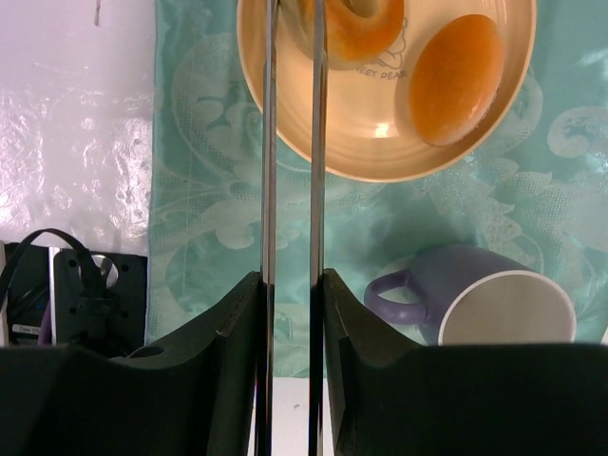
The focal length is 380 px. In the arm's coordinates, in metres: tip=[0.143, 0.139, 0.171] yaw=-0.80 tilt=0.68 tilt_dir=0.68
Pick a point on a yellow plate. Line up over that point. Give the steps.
Yellow plate: at (374, 146)
Going straight down, the gripper lands at: (285, 217)
Error right in the image ≈ 0.067 m
Error up in the image ≈ 0.053 m
Image right, in the arm's axes = (cos(yaw), sin(yaw)) = (cos(-0.80), sin(-0.80)) = (0.697, -0.717)
Image up, in the arm's axes = (-sin(yaw), cos(yaw)) = (0.717, 0.697)
Move = error right × image right + error up × image up = 0.067 × (0.697, -0.717) + 0.053 × (0.717, 0.697) = (0.085, -0.011) m
New position = tip + move = (0.143, 0.139) + (0.085, -0.011) = (0.228, 0.128) m
Length of the move = √(0.085² + (-0.011)²) = 0.086 m
Lined up before the move (within 0.02 m)? 0.086 ≥ 0.02, so no
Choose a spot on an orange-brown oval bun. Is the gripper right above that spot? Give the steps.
Orange-brown oval bun: at (457, 73)
Going straight down, the gripper lands at: (285, 217)
Error right in the image ≈ 0.108 m
Error up in the image ≈ 0.097 m
Image right, in the arm's axes = (cos(yaw), sin(yaw)) = (cos(-0.80), sin(-0.80)) = (0.697, -0.717)
Image up, in the arm's axes = (-sin(yaw), cos(yaw)) = (0.717, 0.697)
Move = error right × image right + error up × image up = 0.108 × (0.697, -0.717) + 0.097 × (0.717, 0.697) = (0.145, -0.010) m
New position = tip + move = (0.143, 0.139) + (0.145, -0.010) = (0.288, 0.129) m
Length of the move = √(0.145² + (-0.010)²) = 0.145 m
Lined up (within 0.02 m)? 0.145 ≥ 0.02, so no
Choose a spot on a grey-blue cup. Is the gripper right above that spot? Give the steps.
Grey-blue cup: at (480, 296)
Going straight down, the gripper lands at: (285, 217)
Error right in the image ≈ 0.149 m
Error up in the image ≈ -0.062 m
Image right, in the arm's axes = (cos(yaw), sin(yaw)) = (cos(-0.80), sin(-0.80)) = (0.697, -0.717)
Image up, in the arm's axes = (-sin(yaw), cos(yaw)) = (0.717, 0.697)
Move = error right × image right + error up × image up = 0.149 × (0.697, -0.717) + (-0.062) × (0.717, 0.697) = (0.059, -0.150) m
New position = tip + move = (0.143, 0.139) + (0.059, -0.150) = (0.202, -0.011) m
Length of the move = √(0.059² + (-0.150)²) = 0.161 m
Lined up (within 0.02 m)? 0.161 ≥ 0.02, so no
